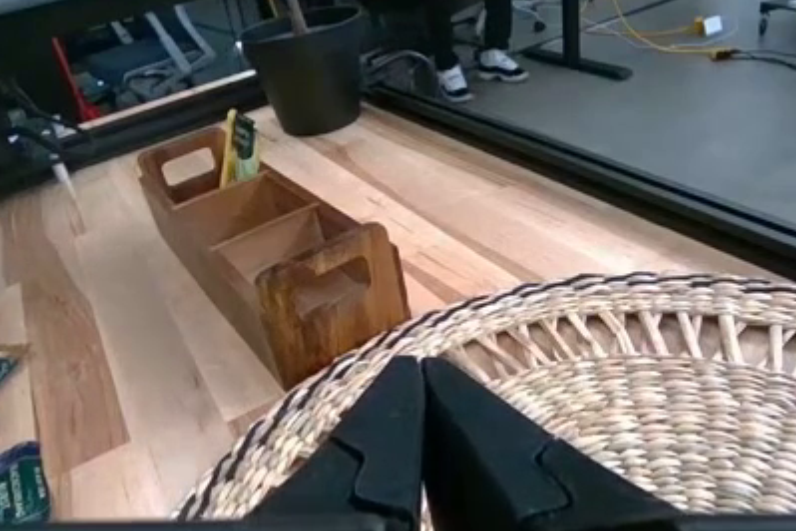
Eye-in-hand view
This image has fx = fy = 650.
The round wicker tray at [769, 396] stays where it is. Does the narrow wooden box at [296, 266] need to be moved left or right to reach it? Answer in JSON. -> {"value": "right"}
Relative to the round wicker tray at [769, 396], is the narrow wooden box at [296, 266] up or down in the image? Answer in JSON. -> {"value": "up"}
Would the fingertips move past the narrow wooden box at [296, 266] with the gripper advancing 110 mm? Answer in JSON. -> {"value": false}
